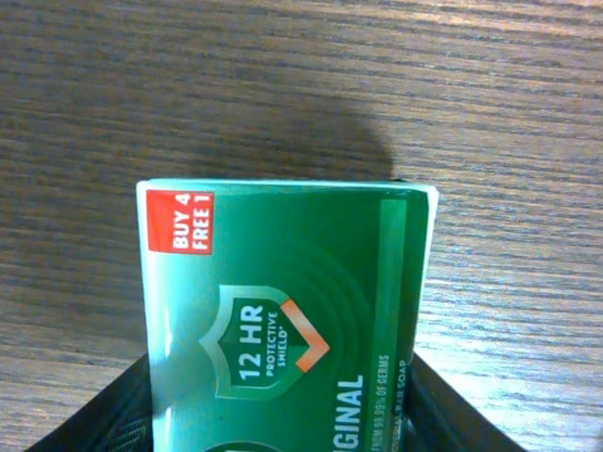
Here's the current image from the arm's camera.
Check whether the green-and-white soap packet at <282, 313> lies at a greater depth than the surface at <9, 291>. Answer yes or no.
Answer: No.
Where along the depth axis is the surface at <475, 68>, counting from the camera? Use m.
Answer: 0.102 m.
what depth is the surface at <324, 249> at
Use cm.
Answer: 6.7 cm.
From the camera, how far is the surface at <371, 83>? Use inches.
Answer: 4.0 in.
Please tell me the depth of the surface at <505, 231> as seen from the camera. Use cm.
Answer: 10.8 cm.
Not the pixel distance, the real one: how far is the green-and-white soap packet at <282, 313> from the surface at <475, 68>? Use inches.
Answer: 3.0 in.
